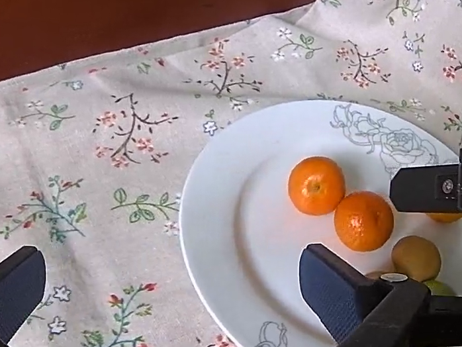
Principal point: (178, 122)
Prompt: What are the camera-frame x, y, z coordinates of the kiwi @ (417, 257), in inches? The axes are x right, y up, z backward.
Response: [5.0, -2.5, -9.0]

